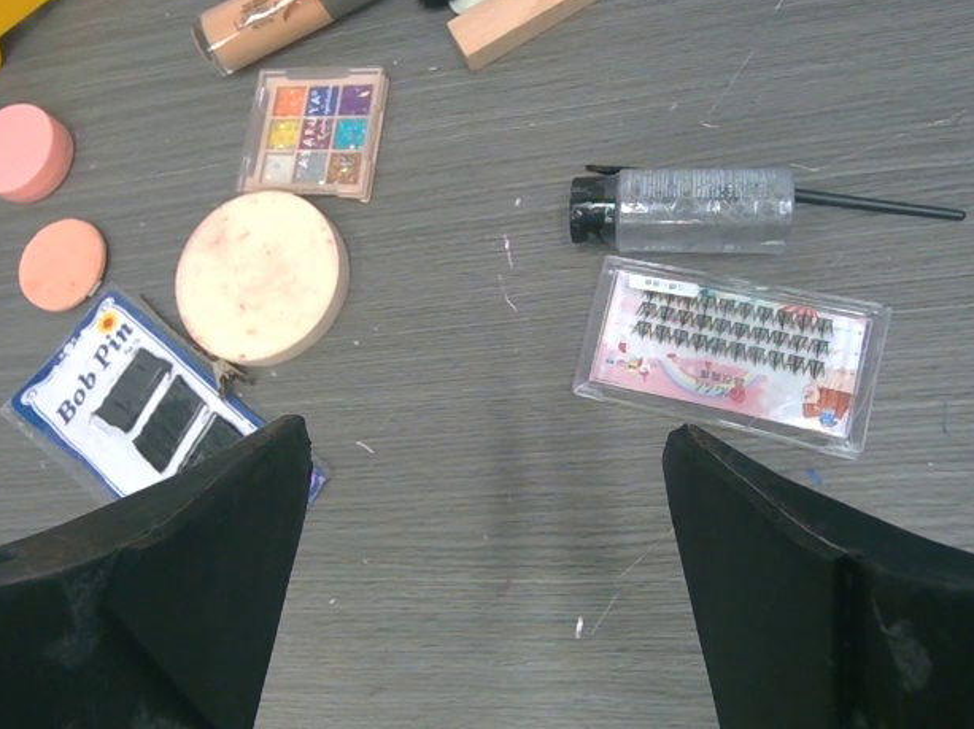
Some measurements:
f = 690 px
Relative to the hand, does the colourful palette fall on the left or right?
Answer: In the photo, the colourful palette is found to the left of the gripper.
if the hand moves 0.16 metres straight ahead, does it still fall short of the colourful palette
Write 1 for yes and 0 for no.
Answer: 1
